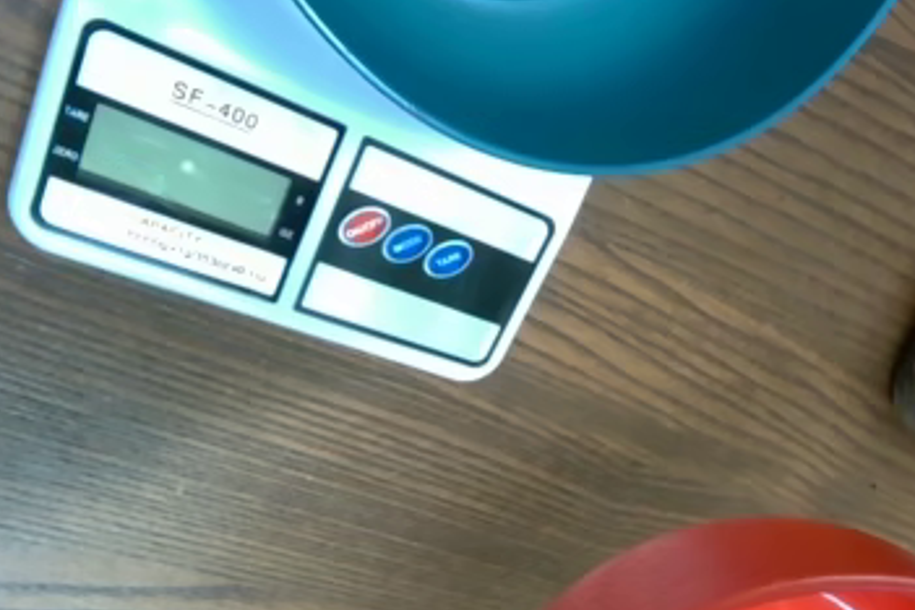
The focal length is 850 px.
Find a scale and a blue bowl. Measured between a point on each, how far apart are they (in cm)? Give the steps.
Scale: at (230, 175), depth ≈ 23.2 cm
Blue bowl: at (595, 58), depth ≈ 22.1 cm
Offset across the image ≈ 10.3 cm
Depth offset = 23.2 − 22.1 = 1.1 cm
Straight-line distance = √(offset across the image² + depth offset²) = √(10.3² + 1.1²) = 10.4 cm
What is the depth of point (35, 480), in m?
0.262
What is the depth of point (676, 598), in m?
0.079
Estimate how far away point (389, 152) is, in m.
0.244
